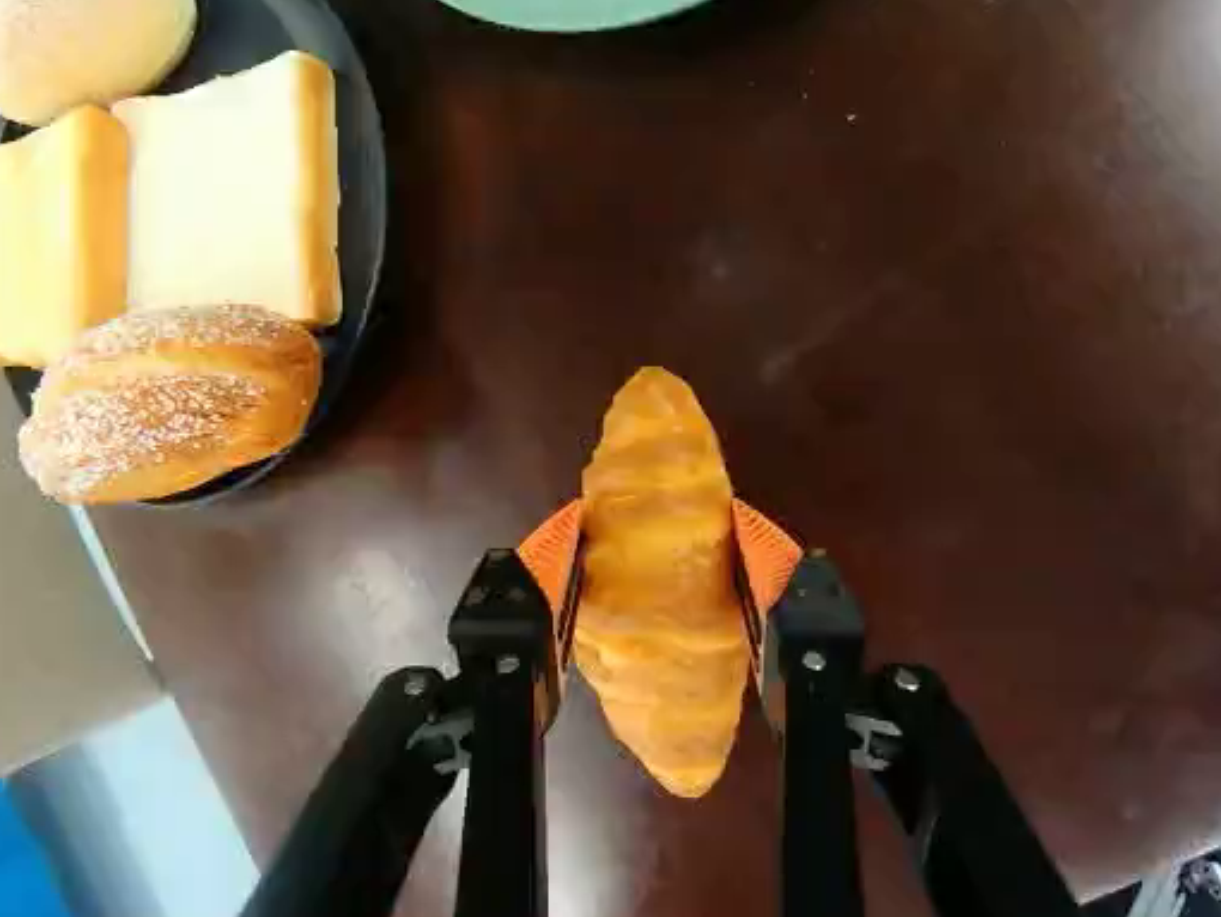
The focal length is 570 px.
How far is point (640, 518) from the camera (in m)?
0.175
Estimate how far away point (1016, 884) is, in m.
0.084
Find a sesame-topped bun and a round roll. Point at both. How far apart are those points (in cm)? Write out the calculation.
Sesame-topped bun: at (168, 408), depth ≈ 19.2 cm
Round roll: at (75, 34), depth ≈ 23.0 cm
Offset across the image ≈ 17.7 cm
Depth offset = 23.0 − 19.2 = 3.8 cm
Total distance = √(offset across the image² + depth offset²) = √(17.7² + 3.8²) = 18.1 cm
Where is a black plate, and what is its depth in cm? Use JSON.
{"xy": [365, 199], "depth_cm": 23.5}
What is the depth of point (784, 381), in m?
0.201
